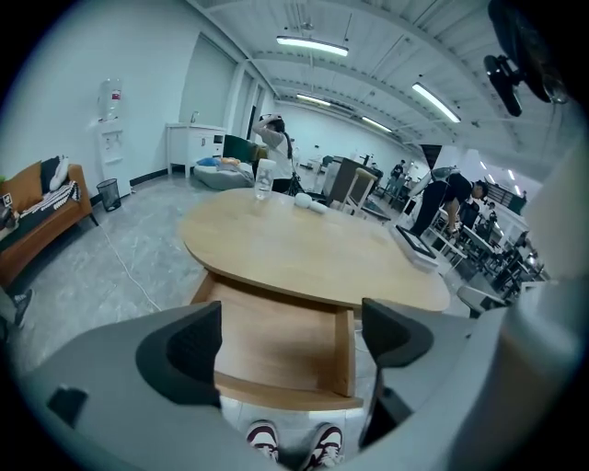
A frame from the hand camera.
> Distance from camera: which is greater, the drawer or the spot at pixel x=206, y=342?
The drawer, by depth.
